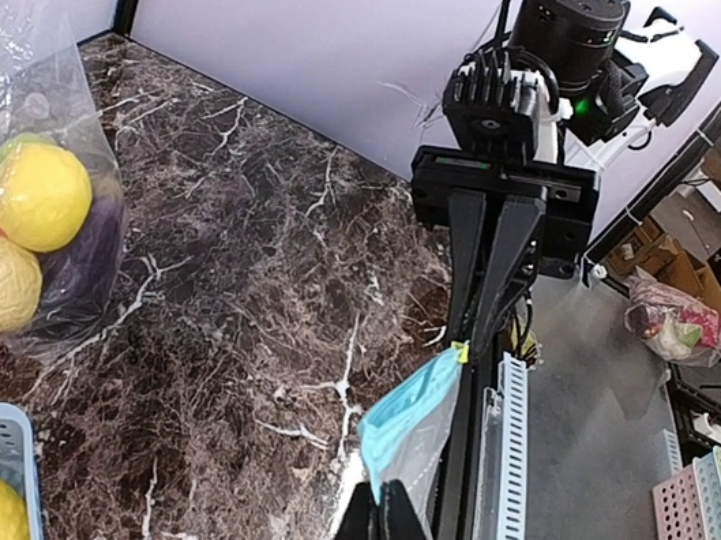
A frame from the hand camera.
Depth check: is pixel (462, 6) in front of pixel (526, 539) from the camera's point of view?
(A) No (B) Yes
A
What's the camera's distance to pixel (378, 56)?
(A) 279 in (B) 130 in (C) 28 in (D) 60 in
C
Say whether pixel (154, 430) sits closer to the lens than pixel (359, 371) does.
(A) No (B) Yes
B
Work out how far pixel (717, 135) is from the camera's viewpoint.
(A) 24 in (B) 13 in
A
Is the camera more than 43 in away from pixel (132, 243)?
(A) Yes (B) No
B
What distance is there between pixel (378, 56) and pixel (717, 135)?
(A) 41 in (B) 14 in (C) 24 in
C
